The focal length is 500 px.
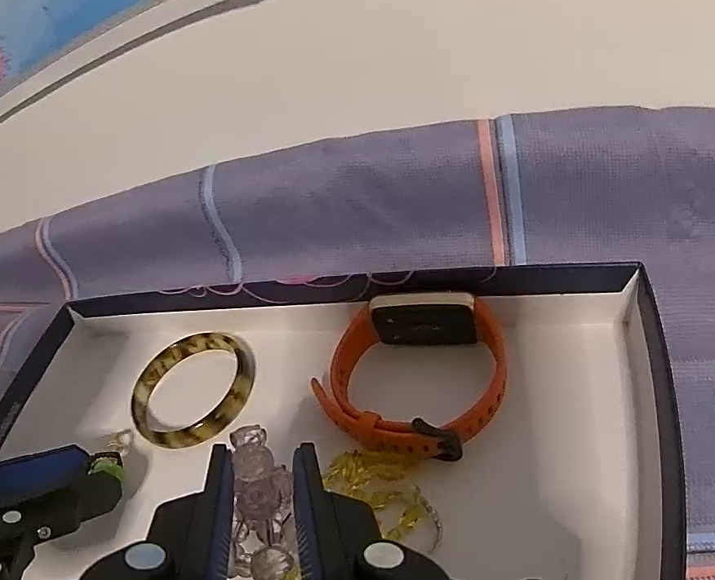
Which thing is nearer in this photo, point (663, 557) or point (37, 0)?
point (663, 557)

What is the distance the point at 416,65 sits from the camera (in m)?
0.236

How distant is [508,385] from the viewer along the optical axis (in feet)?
0.590

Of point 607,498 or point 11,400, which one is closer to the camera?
point 607,498

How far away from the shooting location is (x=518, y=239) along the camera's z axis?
26.0 cm

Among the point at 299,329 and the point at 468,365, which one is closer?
the point at 468,365

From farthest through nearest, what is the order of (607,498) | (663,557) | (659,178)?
1. (659,178)
2. (607,498)
3. (663,557)

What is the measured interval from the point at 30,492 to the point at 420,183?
227 millimetres

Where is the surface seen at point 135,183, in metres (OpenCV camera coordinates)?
(-0.154, -0.078, 0.324)

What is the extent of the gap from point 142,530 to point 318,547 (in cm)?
13.4

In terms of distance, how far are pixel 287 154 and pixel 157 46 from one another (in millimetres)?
100

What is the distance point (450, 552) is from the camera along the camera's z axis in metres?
0.142

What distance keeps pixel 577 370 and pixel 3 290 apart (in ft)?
1.576

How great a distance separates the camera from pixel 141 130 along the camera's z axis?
0.958 feet

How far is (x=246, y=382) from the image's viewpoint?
0.690ft

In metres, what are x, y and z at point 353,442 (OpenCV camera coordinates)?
(0.000, 0.056, 0.180)

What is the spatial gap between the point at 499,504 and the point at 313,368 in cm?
9.8

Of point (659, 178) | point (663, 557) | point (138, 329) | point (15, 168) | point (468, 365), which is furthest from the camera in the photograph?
point (15, 168)

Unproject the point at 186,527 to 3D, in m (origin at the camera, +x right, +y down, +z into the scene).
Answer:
(-0.030, 0.044, 0.081)

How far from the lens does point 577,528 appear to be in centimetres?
13.6

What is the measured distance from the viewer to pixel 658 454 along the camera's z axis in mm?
129

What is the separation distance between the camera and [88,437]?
0.218 metres

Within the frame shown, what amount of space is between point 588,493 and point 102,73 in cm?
33.0
